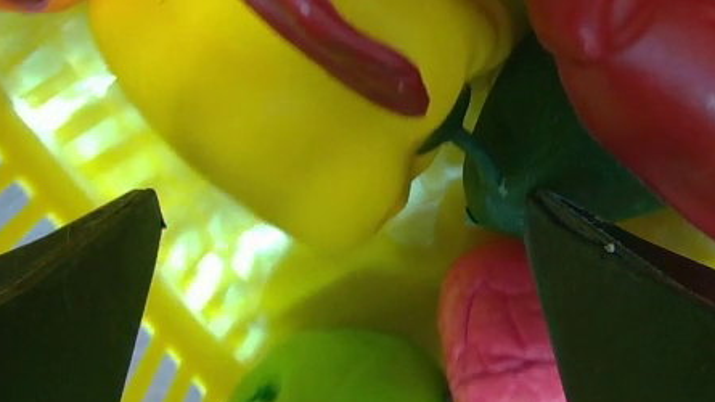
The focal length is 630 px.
**Question:** Is it the yellow plastic lattice basket near (15, 135) or the red toy lobster near (710, 106) that's closer to the gripper fingers?
**Answer:** The red toy lobster is nearer.

**Question:** Looking at this frame, how far are the fingertips from the yellow pepper near (318, 159) (cm)?
**Answer:** That's about 2.7 cm.

